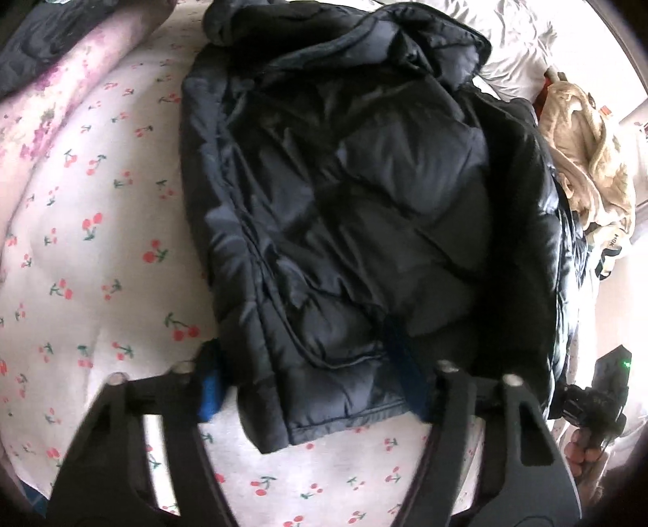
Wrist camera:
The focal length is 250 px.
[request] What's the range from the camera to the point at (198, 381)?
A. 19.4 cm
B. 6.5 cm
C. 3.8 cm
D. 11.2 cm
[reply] B
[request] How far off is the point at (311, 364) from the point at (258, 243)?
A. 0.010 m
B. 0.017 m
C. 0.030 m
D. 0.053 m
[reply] D
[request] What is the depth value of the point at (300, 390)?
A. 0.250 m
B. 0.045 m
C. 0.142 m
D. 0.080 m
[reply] D
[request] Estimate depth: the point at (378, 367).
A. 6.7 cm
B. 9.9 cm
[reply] B
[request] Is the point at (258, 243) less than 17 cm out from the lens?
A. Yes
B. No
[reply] A
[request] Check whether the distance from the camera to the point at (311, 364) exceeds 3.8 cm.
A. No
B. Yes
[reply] B
